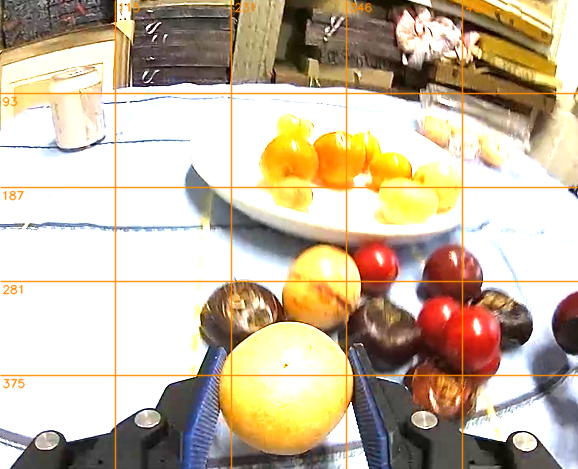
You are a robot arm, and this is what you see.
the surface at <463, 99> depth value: 46.9 cm.
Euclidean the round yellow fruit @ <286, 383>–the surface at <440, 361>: 10.2 cm.
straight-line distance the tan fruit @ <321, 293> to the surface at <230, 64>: 130.8 cm.
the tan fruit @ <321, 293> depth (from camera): 16.1 cm.
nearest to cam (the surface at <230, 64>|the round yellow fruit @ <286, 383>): The round yellow fruit @ <286, 383>.
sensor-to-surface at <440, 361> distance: 15.3 cm.
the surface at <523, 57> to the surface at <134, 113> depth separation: 71.4 cm.
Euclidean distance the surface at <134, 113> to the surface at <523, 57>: 159.3 cm.
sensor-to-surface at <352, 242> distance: 22.0 cm.
